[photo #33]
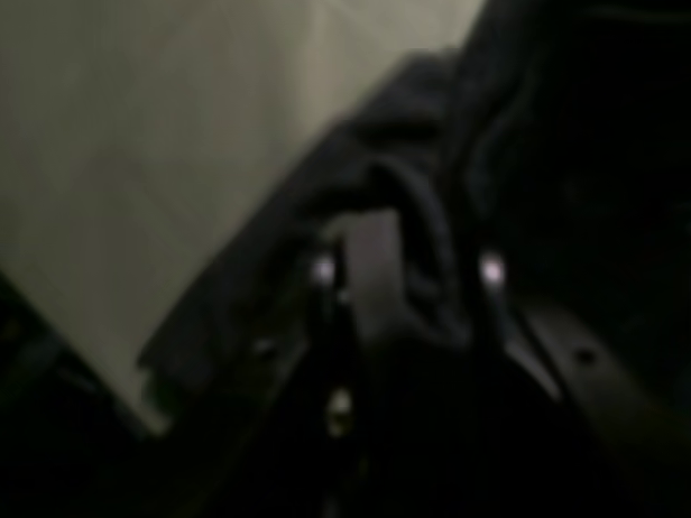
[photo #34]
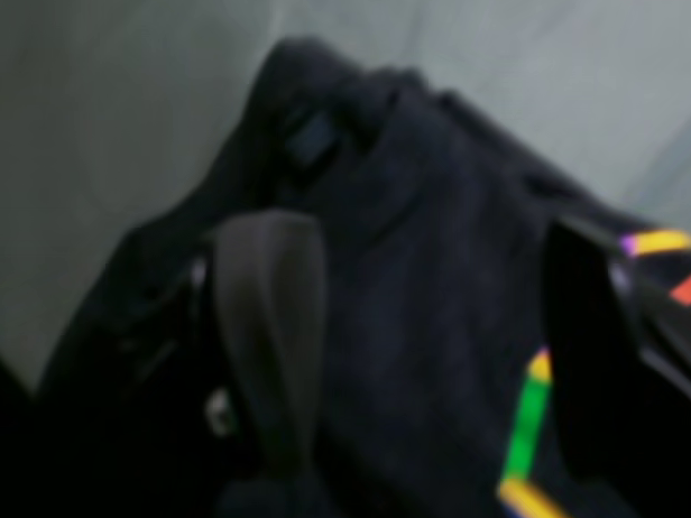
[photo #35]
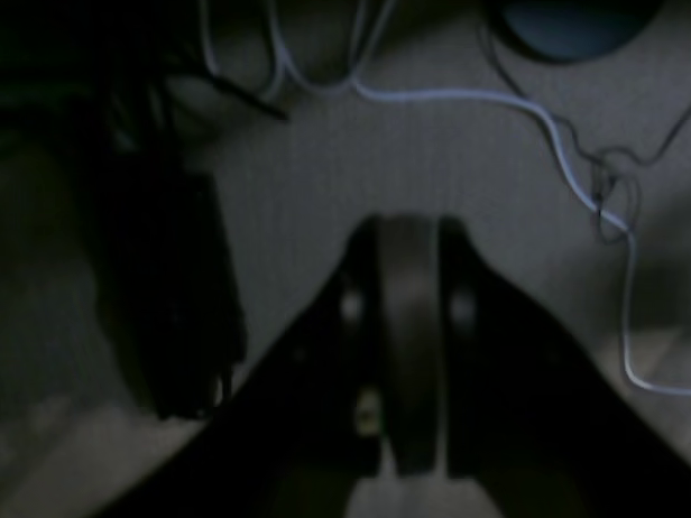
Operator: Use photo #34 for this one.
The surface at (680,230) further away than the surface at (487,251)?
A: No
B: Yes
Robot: B
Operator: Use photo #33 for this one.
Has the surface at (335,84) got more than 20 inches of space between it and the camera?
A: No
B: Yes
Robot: A
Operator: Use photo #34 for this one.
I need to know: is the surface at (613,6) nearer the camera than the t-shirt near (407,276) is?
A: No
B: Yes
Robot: A
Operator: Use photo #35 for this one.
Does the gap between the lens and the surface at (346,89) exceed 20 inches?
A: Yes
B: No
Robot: B
